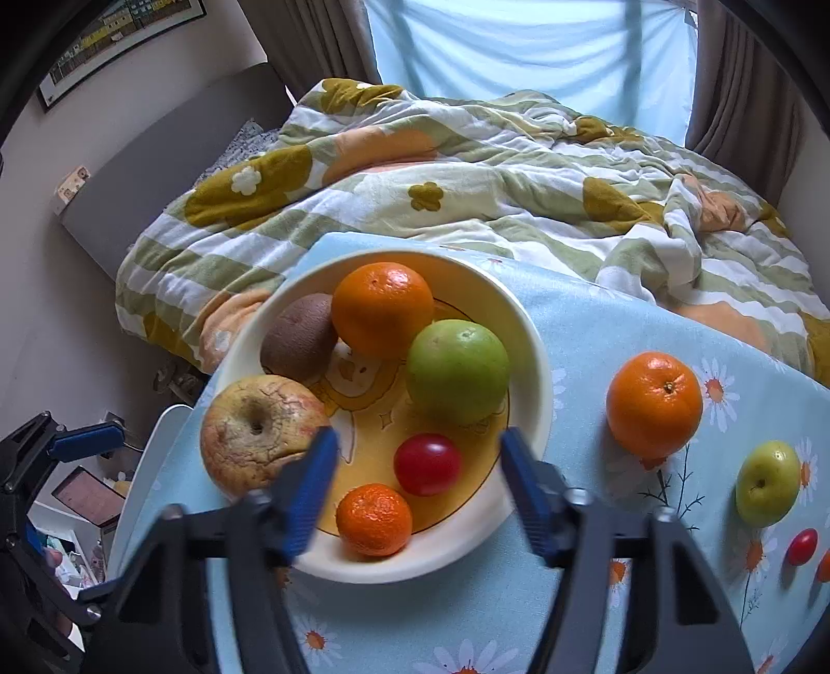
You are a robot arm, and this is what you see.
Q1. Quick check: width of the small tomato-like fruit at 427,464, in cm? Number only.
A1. 3.2

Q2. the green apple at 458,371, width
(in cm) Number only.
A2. 5.0

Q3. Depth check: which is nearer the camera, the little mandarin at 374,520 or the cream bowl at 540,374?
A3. little mandarin

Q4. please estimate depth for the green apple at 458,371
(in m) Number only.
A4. 0.139

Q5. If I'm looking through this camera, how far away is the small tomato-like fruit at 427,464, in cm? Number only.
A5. 13.6

